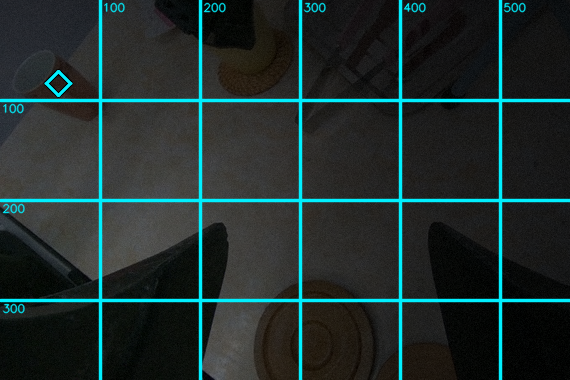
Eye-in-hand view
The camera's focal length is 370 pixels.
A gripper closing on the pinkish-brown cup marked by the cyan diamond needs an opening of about 2.5 inches.
